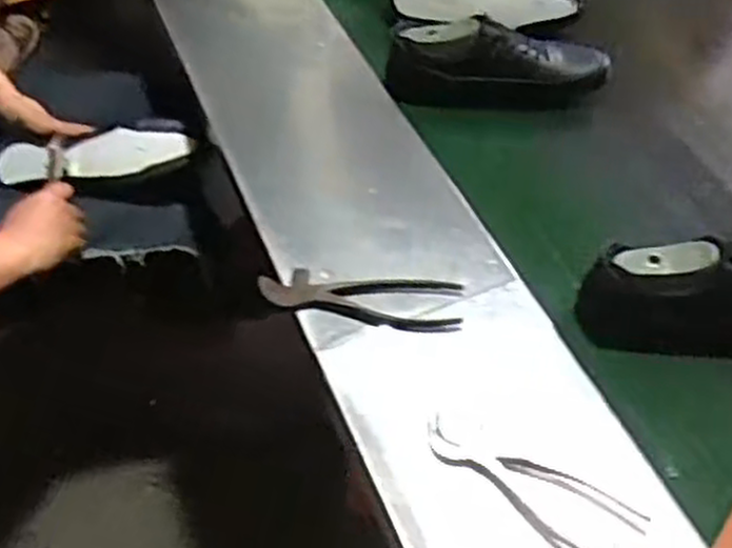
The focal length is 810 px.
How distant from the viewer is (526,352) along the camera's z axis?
77.6 centimetres

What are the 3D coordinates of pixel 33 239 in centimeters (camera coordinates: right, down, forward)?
(-37.2, -4.3, 95.0)

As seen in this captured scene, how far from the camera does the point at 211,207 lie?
3.692ft

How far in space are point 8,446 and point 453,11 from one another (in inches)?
38.34

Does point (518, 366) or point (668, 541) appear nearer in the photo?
point (668, 541)

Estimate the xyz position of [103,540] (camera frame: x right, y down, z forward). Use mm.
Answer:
(-429, 434, 1446)

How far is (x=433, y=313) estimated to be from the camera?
2.623ft

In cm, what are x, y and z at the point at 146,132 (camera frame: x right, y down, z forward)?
(-28.4, -18.8, 107.5)

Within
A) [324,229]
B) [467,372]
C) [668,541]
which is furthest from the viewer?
[324,229]

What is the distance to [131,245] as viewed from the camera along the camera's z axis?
3.725 ft

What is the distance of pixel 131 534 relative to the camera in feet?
4.76

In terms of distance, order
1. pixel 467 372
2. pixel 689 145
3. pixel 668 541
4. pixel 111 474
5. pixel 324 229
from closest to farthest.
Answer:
pixel 668 541 → pixel 467 372 → pixel 324 229 → pixel 689 145 → pixel 111 474

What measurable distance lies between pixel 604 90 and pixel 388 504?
0.62 meters

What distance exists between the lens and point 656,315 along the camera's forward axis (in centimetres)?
78.7

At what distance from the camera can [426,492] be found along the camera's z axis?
69.2 centimetres

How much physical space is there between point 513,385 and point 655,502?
0.510 feet

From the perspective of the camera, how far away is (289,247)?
83.4 cm

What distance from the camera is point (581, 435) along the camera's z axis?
0.72 meters

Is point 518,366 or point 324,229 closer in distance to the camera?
point 518,366

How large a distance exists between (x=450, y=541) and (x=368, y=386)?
148 mm

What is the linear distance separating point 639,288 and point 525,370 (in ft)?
0.45

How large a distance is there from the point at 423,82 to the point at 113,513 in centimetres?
91.0
